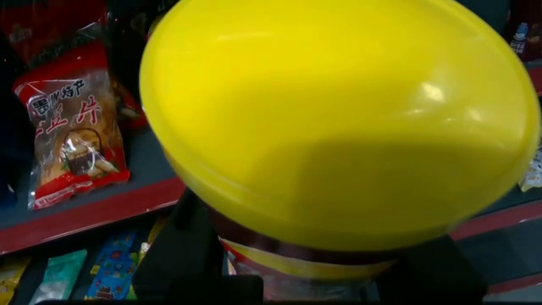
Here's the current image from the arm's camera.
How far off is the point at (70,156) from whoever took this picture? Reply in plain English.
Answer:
The depth of the point at (70,156) is 0.419 metres.
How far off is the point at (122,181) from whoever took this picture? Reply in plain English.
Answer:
The depth of the point at (122,181) is 0.422 metres.
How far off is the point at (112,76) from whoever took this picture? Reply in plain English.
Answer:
The depth of the point at (112,76) is 0.505 metres.
